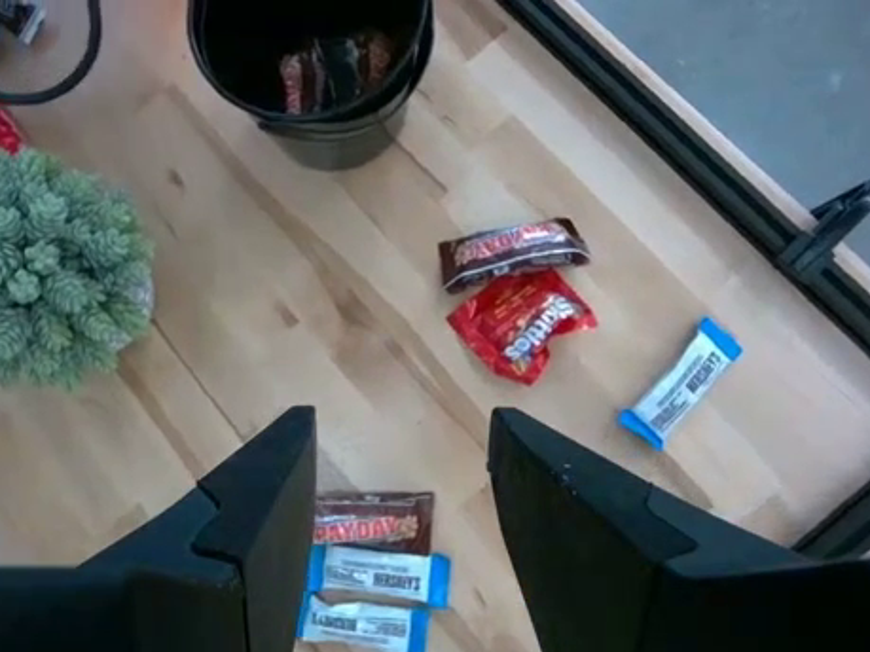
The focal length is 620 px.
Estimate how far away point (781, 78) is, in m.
1.261
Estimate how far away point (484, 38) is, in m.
0.467
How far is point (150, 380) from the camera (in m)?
0.462
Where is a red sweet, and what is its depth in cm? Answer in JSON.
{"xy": [525, 309], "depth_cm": 42.1}
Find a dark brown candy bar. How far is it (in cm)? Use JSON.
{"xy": [543, 245], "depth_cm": 41.2}
